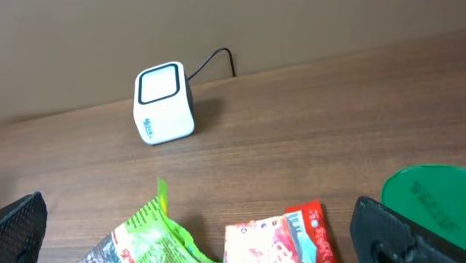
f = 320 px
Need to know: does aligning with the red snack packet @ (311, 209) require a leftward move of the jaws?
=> no
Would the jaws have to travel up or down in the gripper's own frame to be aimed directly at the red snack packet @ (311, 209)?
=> down
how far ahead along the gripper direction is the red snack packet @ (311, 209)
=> 0.155 m
